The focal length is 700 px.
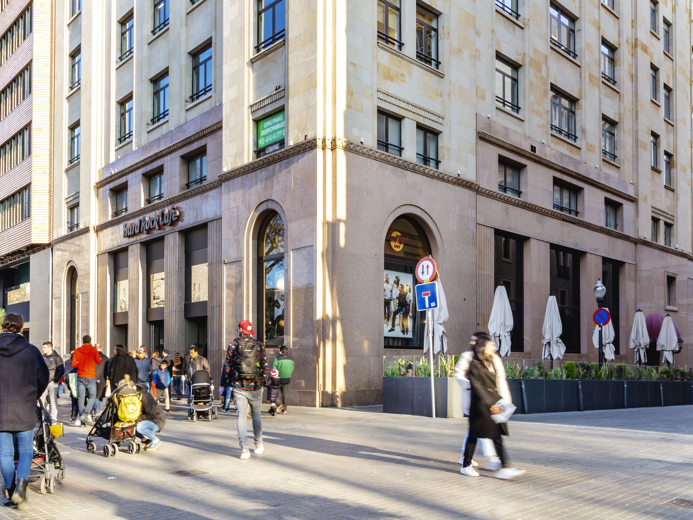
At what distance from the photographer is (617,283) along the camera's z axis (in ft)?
115

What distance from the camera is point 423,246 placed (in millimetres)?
23993

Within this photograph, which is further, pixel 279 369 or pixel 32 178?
pixel 32 178

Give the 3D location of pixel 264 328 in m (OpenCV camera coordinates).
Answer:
(-2.70, 2.26, 23.21)

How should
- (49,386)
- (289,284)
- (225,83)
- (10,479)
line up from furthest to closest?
(225,83) > (289,284) > (49,386) > (10,479)

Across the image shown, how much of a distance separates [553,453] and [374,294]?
1131 cm

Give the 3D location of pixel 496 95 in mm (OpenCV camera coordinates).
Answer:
(5953, -6533, 27777)

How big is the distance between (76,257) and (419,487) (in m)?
32.3

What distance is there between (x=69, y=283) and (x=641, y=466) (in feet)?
112

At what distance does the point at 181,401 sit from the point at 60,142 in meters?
22.6

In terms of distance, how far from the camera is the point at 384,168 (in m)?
22.1

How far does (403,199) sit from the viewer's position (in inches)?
887

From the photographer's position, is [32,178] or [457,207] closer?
[457,207]

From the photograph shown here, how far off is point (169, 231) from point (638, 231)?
23.4m

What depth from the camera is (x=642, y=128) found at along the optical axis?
3702 centimetres

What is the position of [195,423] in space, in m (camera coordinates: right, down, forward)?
(-3.35, 3.63, 15.74)

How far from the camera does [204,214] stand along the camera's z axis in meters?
26.7

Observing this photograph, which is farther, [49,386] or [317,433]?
[49,386]

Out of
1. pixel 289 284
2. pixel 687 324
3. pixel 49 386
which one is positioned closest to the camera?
pixel 49 386

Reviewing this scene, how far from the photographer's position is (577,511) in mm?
6875

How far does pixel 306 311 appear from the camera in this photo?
68.3ft

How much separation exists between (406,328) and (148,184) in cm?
1483

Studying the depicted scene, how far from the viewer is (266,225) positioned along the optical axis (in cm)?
2358
